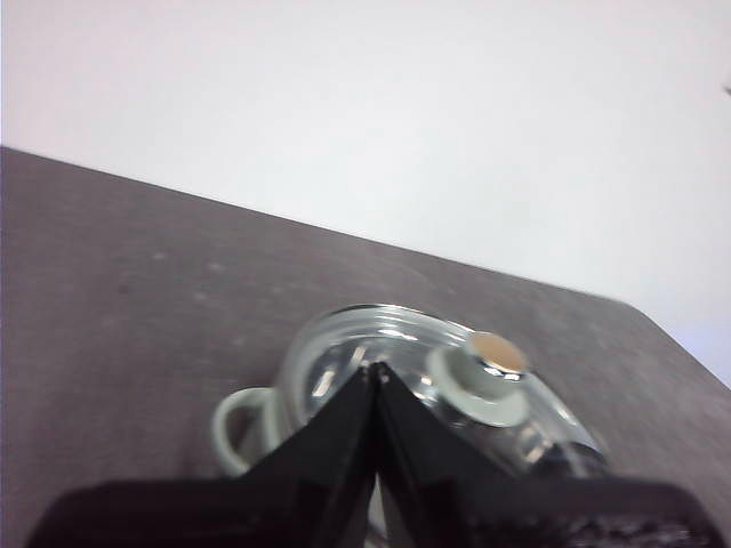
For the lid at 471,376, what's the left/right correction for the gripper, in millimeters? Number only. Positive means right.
58
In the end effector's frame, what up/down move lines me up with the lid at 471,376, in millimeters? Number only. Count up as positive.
-95
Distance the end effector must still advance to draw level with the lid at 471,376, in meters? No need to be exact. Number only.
0.16
